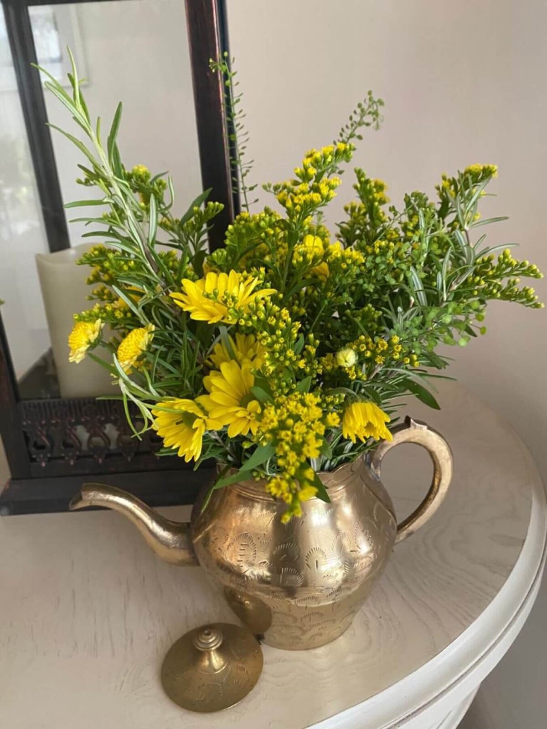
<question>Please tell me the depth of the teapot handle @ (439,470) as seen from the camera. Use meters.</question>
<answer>Maybe 0.614 meters.</answer>
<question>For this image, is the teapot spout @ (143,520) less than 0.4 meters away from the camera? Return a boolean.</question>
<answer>False</answer>
